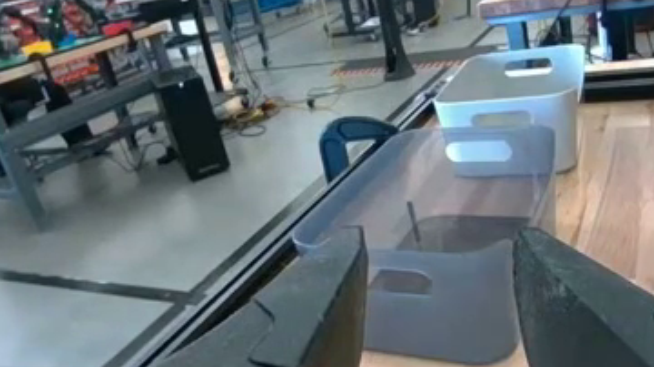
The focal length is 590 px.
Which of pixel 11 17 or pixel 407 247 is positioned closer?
pixel 407 247

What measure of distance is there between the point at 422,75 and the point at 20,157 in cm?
266.9

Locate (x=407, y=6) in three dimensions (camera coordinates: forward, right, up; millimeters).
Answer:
(5263, 741, 1617)

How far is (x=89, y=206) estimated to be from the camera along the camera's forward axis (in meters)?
3.540

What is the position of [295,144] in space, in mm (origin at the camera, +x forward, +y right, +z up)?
(3714, -189, 246)

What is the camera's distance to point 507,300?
326mm

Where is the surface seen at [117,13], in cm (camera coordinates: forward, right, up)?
(367.0, -126.1, 103.2)

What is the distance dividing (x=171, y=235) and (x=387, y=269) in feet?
8.743

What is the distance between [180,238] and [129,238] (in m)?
0.310

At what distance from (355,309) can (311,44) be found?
18.840 ft

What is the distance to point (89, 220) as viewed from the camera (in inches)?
130.83

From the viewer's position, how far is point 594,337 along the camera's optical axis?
0.071 metres

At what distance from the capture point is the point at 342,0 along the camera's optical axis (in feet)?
17.035

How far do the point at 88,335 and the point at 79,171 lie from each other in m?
2.206

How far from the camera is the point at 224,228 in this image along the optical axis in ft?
9.263

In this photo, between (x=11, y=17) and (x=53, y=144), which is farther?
(x=53, y=144)

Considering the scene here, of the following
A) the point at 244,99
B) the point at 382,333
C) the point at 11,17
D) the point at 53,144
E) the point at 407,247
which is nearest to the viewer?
the point at 382,333

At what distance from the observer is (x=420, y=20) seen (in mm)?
5344

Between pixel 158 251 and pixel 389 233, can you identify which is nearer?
pixel 389 233

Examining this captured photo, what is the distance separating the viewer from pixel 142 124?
3.690 meters

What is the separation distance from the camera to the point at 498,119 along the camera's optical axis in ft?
1.760

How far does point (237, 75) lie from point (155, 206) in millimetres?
2077

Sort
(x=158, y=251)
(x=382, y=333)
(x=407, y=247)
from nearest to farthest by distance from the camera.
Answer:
(x=382, y=333), (x=407, y=247), (x=158, y=251)
